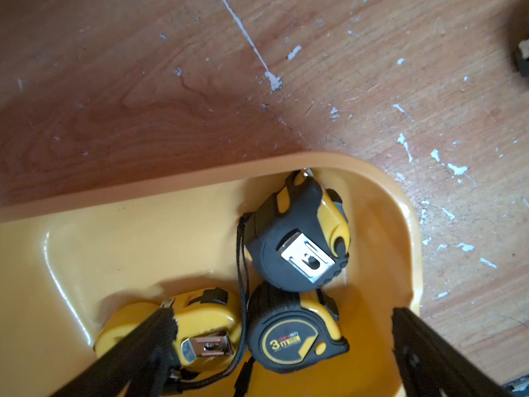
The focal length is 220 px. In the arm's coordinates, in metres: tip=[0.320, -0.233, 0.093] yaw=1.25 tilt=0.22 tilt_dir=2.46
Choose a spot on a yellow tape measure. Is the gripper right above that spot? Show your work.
Yellow tape measure: at (199, 320)
Going straight down, the gripper lands at: (272, 267)
Offset right in the image ≈ -0.051 m
Offset up in the image ≈ -0.046 m
Image right, in the arm's axes = (cos(yaw), sin(yaw)) = (cos(1.25), sin(1.25)) = (0.315, 0.949)
Image up, in the arm's axes = (-sin(yaw), cos(yaw)) = (-0.949, 0.315)
Move = offset right * image right + offset up * image up = -0.051 * (0.315, 0.949) + (-0.046) * (-0.949, 0.315) = (0.028, -0.063) m
New position = tip + move = (0.320, -0.233) + (0.028, -0.063) = (0.348, -0.296) m
Length of the move = sqrt(0.028^2 + (-0.063)^2) = 0.069 m
Lined up (within 0.02 m)? 0.069 >= 0.02, so no
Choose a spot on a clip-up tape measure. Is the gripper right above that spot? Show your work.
Clip-up tape measure: at (297, 237)
Going straight down, the gripper lands at: (272, 267)
Offset right in the image ≈ 0.014 m
Offset up in the image ≈ 0.018 m
Image right, in the arm's axes = (cos(yaw), sin(yaw)) = (cos(1.25), sin(1.25)) = (0.315, 0.949)
Image up, in the arm's axes = (-sin(yaw), cos(yaw)) = (-0.949, 0.315)
Move = offset right * image right + offset up * image up = 0.014 * (0.315, 0.949) + 0.018 * (-0.949, 0.315) = (-0.013, 0.019) m
New position = tip + move = (0.320, -0.233) + (-0.013, 0.019) = (0.307, -0.214) m
Length of the move = sqrt((-0.013)^2 + 0.019^2) = 0.023 m
Lined up (within 0.02 m)? 0.023 >= 0.02, so no
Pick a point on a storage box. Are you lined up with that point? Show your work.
Storage box: at (131, 240)
Going straight down, the gripper lands at: (272, 267)
Offset right in the image ≈ -0.101 m
Offset up in the image ≈ 0.000 m
Image right, in the arm's axes = (cos(yaw), sin(yaw)) = (cos(1.25), sin(1.25)) = (0.315, 0.949)
Image up, in the arm's axes = (-sin(yaw), cos(yaw)) = (-0.949, 0.315)
Move = offset right * image right + offset up * image up = -0.101 * (0.315, 0.949) + 0.000 * (-0.949, 0.315) = (-0.032, -0.096) m
New position = tip + move = (0.320, -0.233) + (-0.032, -0.096) = (0.288, -0.329) m
Length of the move = sqrt((-0.032)^2 + (-0.096)^2) = 0.101 m
Lined up (within 0.02 m)? 0.101 >= 0.02, so no
